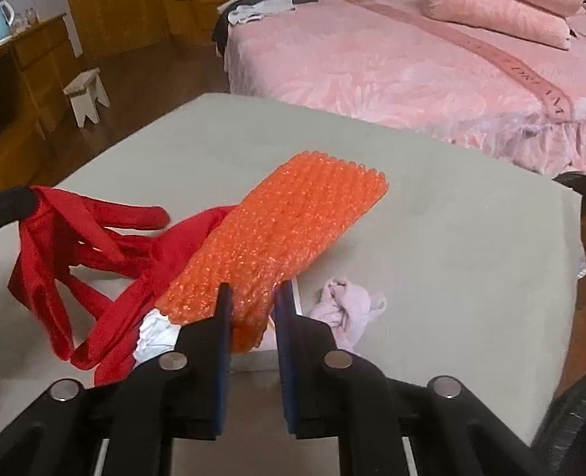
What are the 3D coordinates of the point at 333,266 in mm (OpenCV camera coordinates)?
(33, 23, 284)

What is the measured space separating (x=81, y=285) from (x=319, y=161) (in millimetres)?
197

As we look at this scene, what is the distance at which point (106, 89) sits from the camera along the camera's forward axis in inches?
88.54

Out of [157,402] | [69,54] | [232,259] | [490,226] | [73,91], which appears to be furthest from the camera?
[69,54]

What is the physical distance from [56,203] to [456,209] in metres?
0.332

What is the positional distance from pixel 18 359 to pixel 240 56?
1.067 metres

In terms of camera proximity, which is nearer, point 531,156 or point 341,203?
point 341,203

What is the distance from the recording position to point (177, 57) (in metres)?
2.605

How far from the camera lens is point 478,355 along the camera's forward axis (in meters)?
0.215

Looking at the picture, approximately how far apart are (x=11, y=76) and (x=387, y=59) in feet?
5.611

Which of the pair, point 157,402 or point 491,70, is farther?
point 491,70

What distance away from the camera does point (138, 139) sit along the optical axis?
1.546 feet

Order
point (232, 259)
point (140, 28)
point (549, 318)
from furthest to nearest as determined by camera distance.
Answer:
point (140, 28) → point (549, 318) → point (232, 259)

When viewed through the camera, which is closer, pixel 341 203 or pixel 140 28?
pixel 341 203

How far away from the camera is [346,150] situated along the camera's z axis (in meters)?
0.400

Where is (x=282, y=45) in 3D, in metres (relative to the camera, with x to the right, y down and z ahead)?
(-0.018, -0.525, 0.874)

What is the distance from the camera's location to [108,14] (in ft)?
8.803

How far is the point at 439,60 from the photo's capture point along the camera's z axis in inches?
29.79

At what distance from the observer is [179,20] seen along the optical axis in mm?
2699

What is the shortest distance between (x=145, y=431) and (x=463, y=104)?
0.724 metres

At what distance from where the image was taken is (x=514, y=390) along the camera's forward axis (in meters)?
0.191

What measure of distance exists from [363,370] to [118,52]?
3962 mm

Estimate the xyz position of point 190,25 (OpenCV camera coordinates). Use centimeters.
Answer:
(-90.7, -193.6, 273.0)
